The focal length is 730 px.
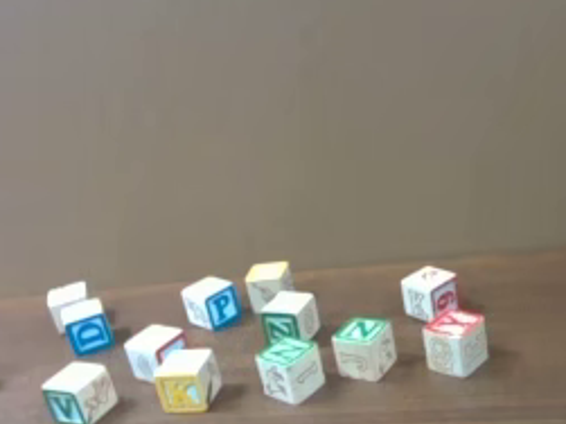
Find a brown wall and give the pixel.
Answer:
(422, 28)

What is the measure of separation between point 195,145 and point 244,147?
0.142 feet

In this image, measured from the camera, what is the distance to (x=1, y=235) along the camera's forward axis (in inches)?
28.93

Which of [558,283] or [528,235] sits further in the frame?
[528,235]

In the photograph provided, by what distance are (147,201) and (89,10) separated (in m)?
0.163

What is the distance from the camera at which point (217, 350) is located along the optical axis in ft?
1.820

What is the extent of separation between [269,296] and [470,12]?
270 mm

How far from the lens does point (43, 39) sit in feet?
2.148

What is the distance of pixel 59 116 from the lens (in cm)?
67.6

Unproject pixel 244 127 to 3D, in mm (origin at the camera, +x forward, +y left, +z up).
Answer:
(637, 29, 70)

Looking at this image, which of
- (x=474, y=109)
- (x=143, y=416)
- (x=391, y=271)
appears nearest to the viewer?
(x=143, y=416)

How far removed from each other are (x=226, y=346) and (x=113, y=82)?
0.808 feet

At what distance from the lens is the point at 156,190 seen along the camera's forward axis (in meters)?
0.679

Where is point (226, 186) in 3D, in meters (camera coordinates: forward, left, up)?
(0.660, 0.046, 0.021)

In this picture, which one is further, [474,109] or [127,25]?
[127,25]

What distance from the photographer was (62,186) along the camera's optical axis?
0.700 meters

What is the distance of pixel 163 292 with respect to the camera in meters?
0.681

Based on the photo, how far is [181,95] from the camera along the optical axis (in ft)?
2.106
